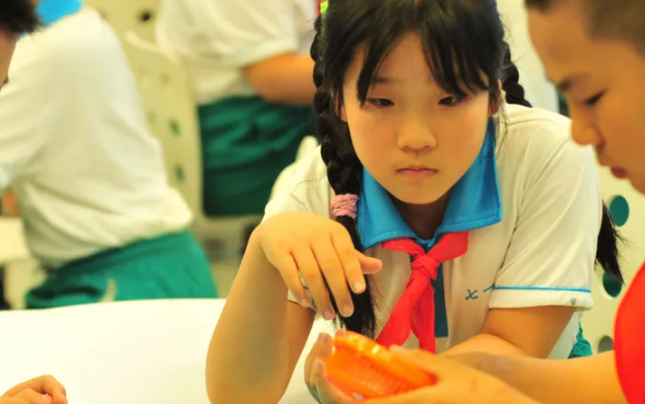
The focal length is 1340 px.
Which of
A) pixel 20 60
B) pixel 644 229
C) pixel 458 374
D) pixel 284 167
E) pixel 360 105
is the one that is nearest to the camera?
pixel 458 374

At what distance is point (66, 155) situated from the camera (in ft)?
8.65

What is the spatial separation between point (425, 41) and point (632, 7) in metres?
0.35

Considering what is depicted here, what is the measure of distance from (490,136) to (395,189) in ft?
0.52

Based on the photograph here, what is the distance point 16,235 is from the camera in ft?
9.91

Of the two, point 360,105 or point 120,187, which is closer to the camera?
point 360,105

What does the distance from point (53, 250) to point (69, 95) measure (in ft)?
1.05

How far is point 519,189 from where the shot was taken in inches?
58.2

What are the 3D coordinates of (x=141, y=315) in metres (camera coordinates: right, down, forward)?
(-0.23, 0.14, 1.71)

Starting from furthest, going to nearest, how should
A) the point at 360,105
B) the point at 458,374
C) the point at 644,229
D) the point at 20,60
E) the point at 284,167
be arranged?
the point at 284,167, the point at 20,60, the point at 644,229, the point at 360,105, the point at 458,374

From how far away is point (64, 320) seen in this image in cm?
169

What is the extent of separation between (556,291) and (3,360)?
0.64 meters

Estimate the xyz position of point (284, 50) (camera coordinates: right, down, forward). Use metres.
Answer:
(-0.09, -0.35, 3.10)

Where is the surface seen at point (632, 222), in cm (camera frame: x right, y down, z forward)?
(43, 3, 186)

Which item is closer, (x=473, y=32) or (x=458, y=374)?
(x=458, y=374)

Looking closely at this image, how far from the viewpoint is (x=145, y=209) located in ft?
8.88

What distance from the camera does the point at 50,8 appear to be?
2596 mm

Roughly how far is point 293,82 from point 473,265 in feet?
5.48

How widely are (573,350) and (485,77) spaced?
433mm

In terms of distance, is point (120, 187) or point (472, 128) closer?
point (472, 128)

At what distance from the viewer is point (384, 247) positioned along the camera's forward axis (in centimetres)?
146

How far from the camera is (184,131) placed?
3.14 metres

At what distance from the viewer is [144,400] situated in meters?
1.46
